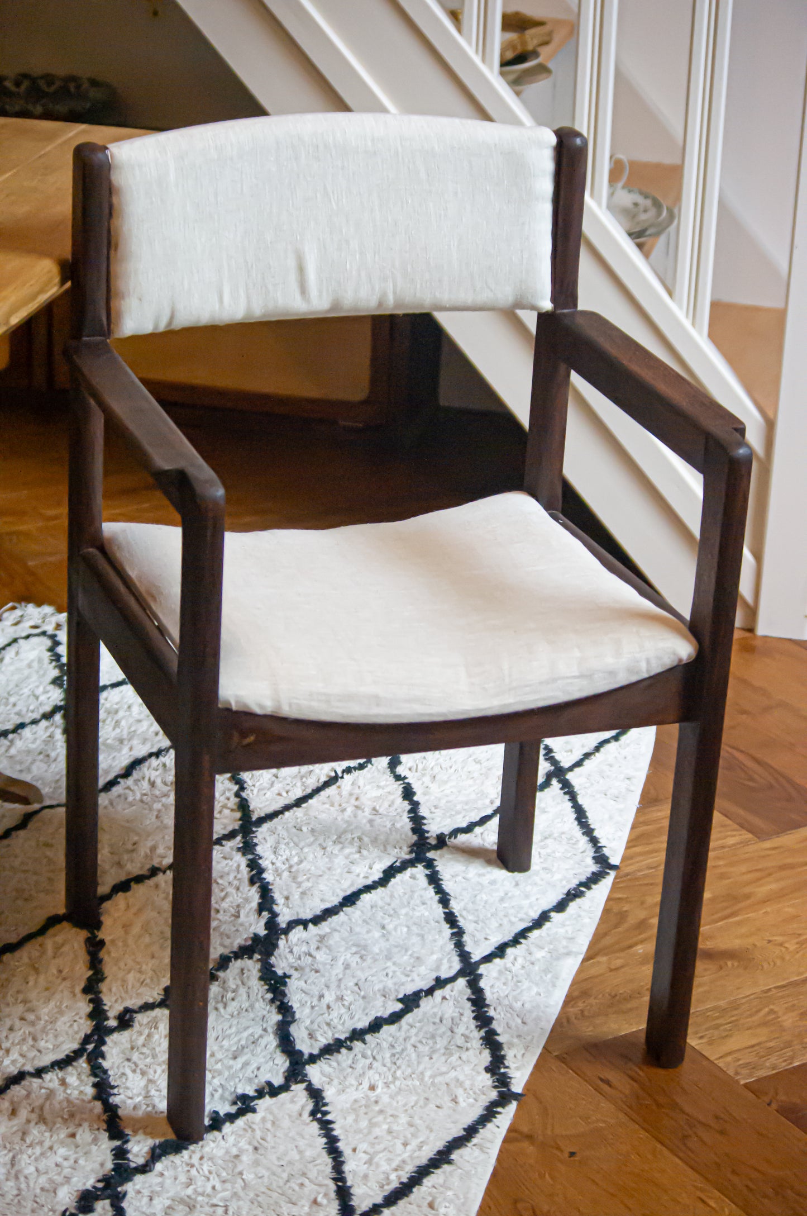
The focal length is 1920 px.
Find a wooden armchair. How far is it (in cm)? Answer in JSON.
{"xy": [410, 582], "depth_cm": 187.0}
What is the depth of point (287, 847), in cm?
222.5
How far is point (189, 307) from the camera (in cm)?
185.5
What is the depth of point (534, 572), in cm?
188.1
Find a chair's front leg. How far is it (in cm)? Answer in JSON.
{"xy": [190, 939], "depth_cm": 169.4}
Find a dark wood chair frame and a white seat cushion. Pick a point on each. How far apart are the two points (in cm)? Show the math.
Dark wood chair frame: pixel (350, 741), depth ≈ 168.5 cm
White seat cushion: pixel (415, 614), depth ≈ 179.7 cm
Gap across the image ≈ 12.4 cm
Depth gap = 179.7 - 168.5 = 11.2 cm
Straight-line distance = sqrt(gap across the image^2 + depth gap^2) = sqrt(12.4^2 + 11.2^2) = 16.7 cm
